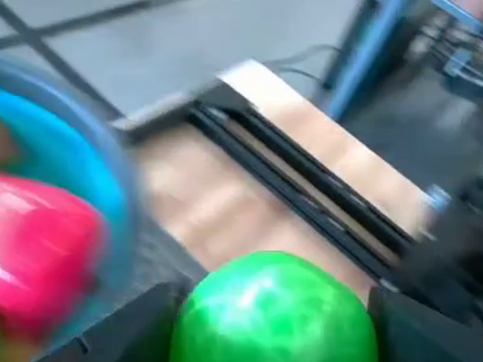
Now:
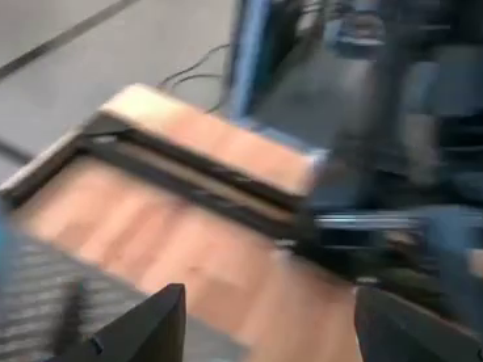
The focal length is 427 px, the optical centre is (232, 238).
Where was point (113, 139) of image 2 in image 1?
[224, 116]
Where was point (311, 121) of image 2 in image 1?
[398, 149]
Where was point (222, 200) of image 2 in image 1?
[325, 216]
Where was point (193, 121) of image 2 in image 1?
[309, 119]
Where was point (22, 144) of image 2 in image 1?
[110, 96]
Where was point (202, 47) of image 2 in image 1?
[306, 44]
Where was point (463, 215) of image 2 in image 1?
out of view
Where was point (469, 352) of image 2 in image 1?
on the gripper
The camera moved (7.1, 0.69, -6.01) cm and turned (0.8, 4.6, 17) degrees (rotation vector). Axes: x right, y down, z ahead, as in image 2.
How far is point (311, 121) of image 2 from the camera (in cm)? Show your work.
Same point in image 1: (398, 149)
Lens distortion: small
Without the rotation = (398, 149) rotated by (-0.8, -4.6, -17) degrees = (329, 119)
Parallax in x = 329 - 311 = 18 px
Pixels from centre = 329 - 232 = 97 px
Depth = (focal length · move right - pixels from centre · move ahead) / parallax = (427 · 7.1 - 97 · (-6.01)) / 18 = (3031.7 - (-582.97)) / 18 = 3614.67 / 18 = 200.8 cm
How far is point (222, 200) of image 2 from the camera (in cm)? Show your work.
Same point in image 1: (325, 216)
Lens distortion: small
Without the rotation = (325, 216) rotated by (-0.8, -4.6, -17) degrees = (281, 201)
Parallax in x = 281 - 222 = 59 px
Pixels from centre = 281 - 232 = 49 px
Depth = (focal length · move right - pixels from centre · move ahead) / parallax = (427 · 7.1 - 49 · (-6.01)) / 59 = (3031.7 - (-294.49)) / 59 = 3326.19 / 59 = 56.4 cm
